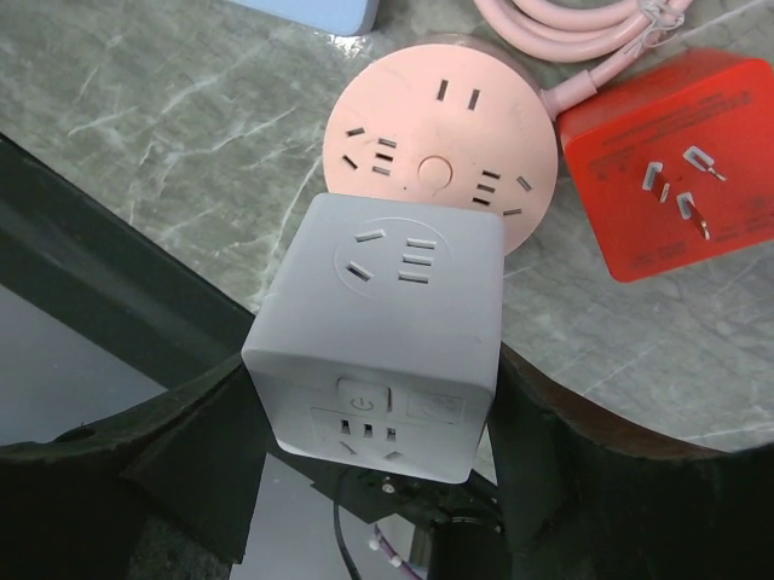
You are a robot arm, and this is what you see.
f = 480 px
(1) How wide is the white cube adapter @ (371, 349) from the gripper's point of view?
Solution: 0.056 m
(2) the pink socket @ (439, 123) or the plug @ (668, 151) nearer to camera
Solution: The plug
(3) How far does the plug @ (668, 151) sit from the pink socket @ (439, 123)?
Solution: 0.083 m
